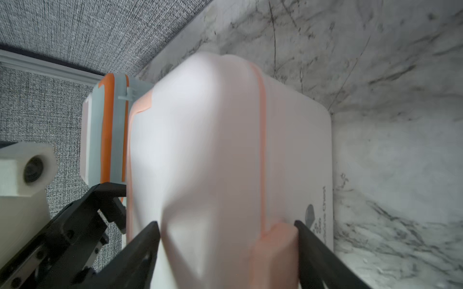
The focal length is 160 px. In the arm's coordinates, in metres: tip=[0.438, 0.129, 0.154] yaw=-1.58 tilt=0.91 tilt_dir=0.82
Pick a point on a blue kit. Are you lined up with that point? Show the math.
Blue kit: at (107, 130)
Where the gripper would land if lowered straight down: (226, 232)
Offset right in the picture ≈ -0.252 m
Offset up in the picture ≈ 0.081 m
Picture right, in the arm's axes = (cos(yaw), sin(yaw)) = (cos(-1.58), sin(-1.58)) = (-0.009, -1.000)
Picture up, in the arm's axes = (-sin(yaw), cos(yaw)) = (1.000, -0.009)
Move = offset right × picture right + offset up × picture up = -0.252 × (-0.009, -1.000) + 0.081 × (1.000, -0.009) = (0.083, 0.251) m
Target = tip + move = (0.438, 0.129) + (0.083, 0.251) = (0.521, 0.380) m
Length of the move = √(0.083² + 0.251²) = 0.264 m
Lined up (within 0.02 m)? 0.264 ≥ 0.02, so no
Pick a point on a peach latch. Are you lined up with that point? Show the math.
Peach latch: at (275, 240)
Where the gripper would land if lowered straight down: (226, 232)
Offset right in the picture ≈ 0.030 m
Offset up in the picture ≈ 0.004 m
Picture right, in the arm's axes = (cos(yaw), sin(yaw)) = (cos(-1.58), sin(-1.58)) = (-0.009, -1.000)
Picture up, in the arm's axes = (-sin(yaw), cos(yaw)) = (1.000, -0.009)
Move = offset right × picture right + offset up × picture up = 0.030 × (-0.009, -1.000) + 0.004 × (1.000, -0.009) = (0.004, -0.030) m
Target = tip + move = (0.438, 0.129) + (0.004, -0.030) = (0.442, 0.099) m
Length of the move = √(0.004² + (-0.030)²) = 0.030 m
Lined up (within 0.02 m)? 0.030 ≥ 0.02, so no
